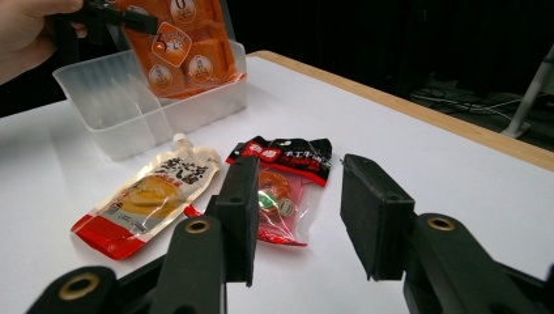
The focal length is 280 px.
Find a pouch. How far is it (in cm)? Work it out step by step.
Position in the image: (149, 192)
Opposite edges: (94, 248), (209, 147)
Apparent span = sqrt((209 - 94)**2 + (248 - 147)**2) = 153 px
Actual span ~ 15.9 cm
Depth = focal length * actual span / apparent span = 280 * 15.9 / 153 = 29.1 cm
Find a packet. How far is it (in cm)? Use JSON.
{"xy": [284, 177], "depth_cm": 28.5}
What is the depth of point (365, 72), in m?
1.654
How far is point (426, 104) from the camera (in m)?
1.753
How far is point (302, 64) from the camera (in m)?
0.630
